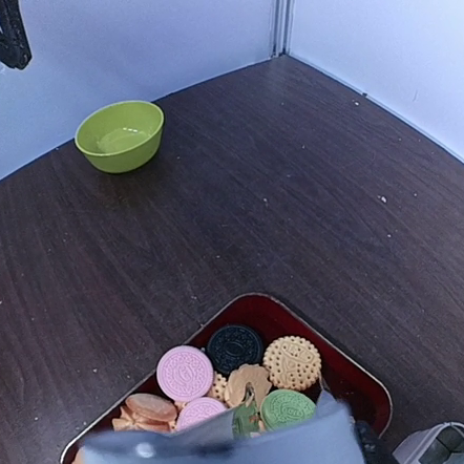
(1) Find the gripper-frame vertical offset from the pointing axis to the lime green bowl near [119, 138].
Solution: Up 2.0 inches.
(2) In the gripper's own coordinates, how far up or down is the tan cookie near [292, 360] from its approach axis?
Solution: Down 4.3 inches.
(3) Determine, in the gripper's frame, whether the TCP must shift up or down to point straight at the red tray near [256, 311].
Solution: Down.
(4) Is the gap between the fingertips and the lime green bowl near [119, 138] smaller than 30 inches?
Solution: Yes.
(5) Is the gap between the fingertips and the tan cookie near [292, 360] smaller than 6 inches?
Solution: No.
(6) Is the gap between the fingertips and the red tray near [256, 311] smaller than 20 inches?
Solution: Yes.
